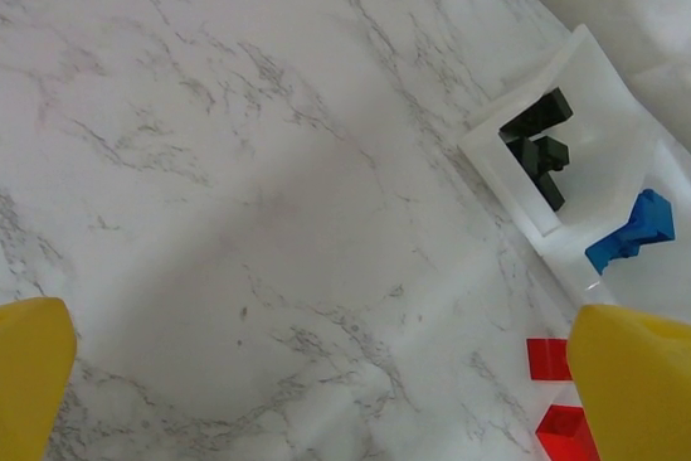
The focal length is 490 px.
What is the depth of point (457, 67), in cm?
46.2
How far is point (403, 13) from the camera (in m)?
0.444
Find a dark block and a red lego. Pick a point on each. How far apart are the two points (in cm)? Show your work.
Dark block: pixel (551, 110), depth ≈ 47.6 cm
Red lego: pixel (546, 353), depth ≈ 39.0 cm
Gap in the image plane ≈ 20.9 cm
Depth gap = 47.6 - 39.0 = 8.6 cm
Total distance = sqrt(gap in the image plane^2 + depth gap^2) = sqrt(20.9^2 + 8.6^2) = 22.6 cm
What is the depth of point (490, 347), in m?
0.377
